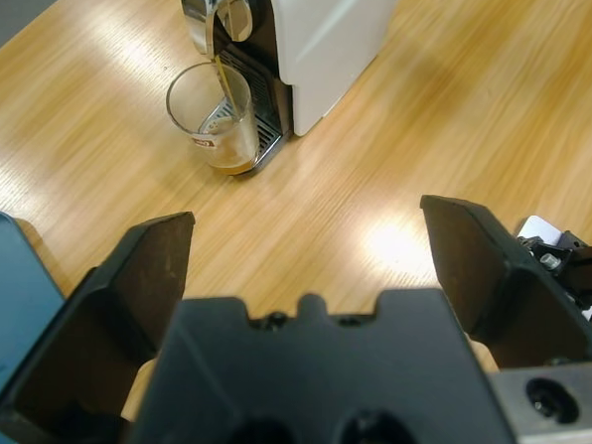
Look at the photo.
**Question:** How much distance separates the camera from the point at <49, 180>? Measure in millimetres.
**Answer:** 355 millimetres

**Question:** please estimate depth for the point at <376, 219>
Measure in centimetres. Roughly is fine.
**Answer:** 34 centimetres

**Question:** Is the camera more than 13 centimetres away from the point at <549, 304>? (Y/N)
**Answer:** N

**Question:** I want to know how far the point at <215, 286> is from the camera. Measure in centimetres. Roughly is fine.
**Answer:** 32 centimetres

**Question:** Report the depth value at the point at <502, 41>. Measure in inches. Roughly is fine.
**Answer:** 16 inches

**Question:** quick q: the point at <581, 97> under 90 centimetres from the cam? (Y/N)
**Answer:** Y

